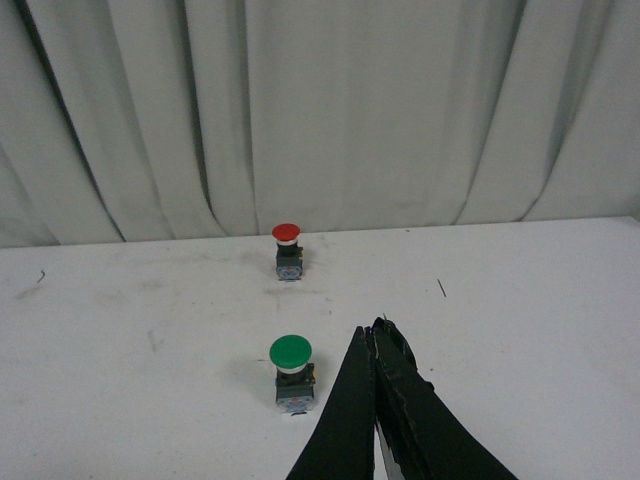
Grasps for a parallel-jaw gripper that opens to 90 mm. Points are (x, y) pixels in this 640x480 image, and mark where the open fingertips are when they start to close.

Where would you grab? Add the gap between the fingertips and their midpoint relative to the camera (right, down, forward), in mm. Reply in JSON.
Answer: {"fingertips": [[267, 250], [307, 246]], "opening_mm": 59, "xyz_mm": [-48, 5, 583]}

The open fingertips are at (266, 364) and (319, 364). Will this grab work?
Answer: Yes

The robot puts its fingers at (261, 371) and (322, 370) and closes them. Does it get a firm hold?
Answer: Yes

